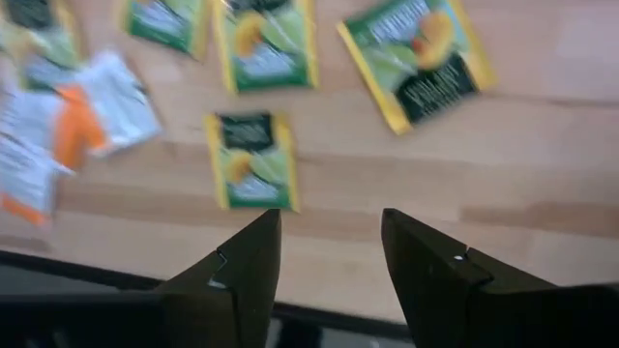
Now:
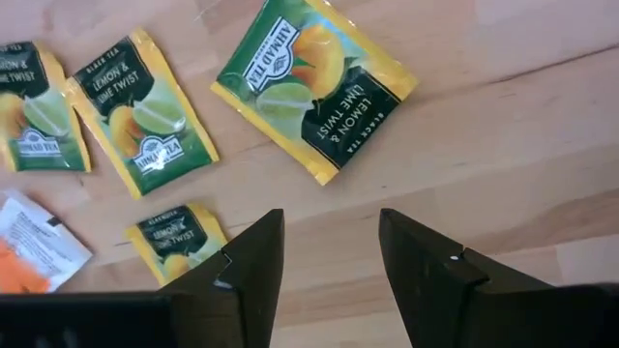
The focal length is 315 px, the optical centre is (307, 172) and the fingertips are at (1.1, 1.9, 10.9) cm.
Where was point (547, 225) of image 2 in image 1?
[533, 215]
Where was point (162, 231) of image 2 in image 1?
[239, 128]
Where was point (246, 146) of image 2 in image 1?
[344, 83]
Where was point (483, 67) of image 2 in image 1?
[544, 86]
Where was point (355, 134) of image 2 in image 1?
[434, 104]
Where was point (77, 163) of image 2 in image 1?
[188, 47]
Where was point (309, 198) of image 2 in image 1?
[376, 142]
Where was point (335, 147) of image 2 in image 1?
[415, 108]
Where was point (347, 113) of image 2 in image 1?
[436, 85]
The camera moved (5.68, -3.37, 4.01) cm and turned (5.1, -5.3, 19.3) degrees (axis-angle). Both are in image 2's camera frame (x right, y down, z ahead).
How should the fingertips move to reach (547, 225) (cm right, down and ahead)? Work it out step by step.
Same point in image 1: (533, 215)
Lens distortion: small
With the camera's turn undone = (533, 215) rotated by (-5.1, 5.3, -19.3) degrees = (588, 159)
Disparity in y = 159 - 225 = -66 px
Pixels from centre = 159 - 172 = -13 px
Depth = (focal length · move down - pixels from centre · move ahead) / disparity = (315 · (-3.37) - (-13) · 4.01) / (-66) = (-1061.55 - (-52.13)) / (-66) = -1009.42 / (-66) = 15.3 cm
Right of the camera = (x - centre x) · depth / focal length = (547 - 307) · 15.3 / 315 = 11.7 cm
Down from the camera = (y - centre y) · depth / focal length = (225 - 172) · 15.3 / 315 = 2.6 cm
Offset = (right, down, depth) - fingertips = (11.7, 2.6, 15.3) - (1.1, 1.9, 10.9) = (10.6, 0.7, 4.4) cm
Between the fingers? no
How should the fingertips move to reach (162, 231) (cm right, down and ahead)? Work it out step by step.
Same point in image 1: (239, 128)
Lens distortion: small
With the camera's turn undone = (239, 128) rotated by (-5.1, 5.3, -19.3) degrees = (263, 176)
Disparity in x = 263 - 162 = 101 px
Pixels from centre = 263 - 307 = -44 px
Depth = (focal length · move right - pixels from centre · move ahead) / disparity = (315 · 5.68 - (-44) · 4.01) / 101 = (1789.2 - (-176.44)) / 101 = 1965.64 / 101 = 19.5 cm
Right of the camera = (x - centre x) · depth / focal length = (162 - 307) · 19.5 / 315 = -9.0 cm
Down from the camera = (y - centre y) · depth / focal length = (231 - 172) · 19.5 / 315 = 3.7 cm
Offset = (right, down, depth) - fingertips = (-9.0, 3.7, 19.5) - (1.1, 1.9, 10.9) = (-10.1, 1.8, 8.6) cm
Between the fingers? no
